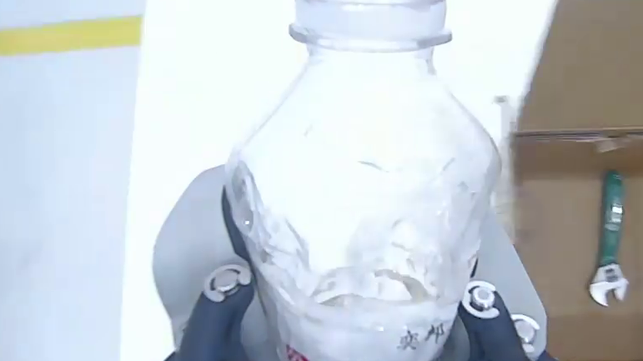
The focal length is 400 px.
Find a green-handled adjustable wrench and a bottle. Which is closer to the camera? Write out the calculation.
Green-handled adjustable wrench: at (607, 278), depth ~ 44.9 cm
Bottle: at (359, 196), depth ~ 8.2 cm
Comparison: 8.2 < 44.9
Answer: bottle
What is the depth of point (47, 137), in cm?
117.3
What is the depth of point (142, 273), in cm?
50.5
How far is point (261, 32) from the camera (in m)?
0.522
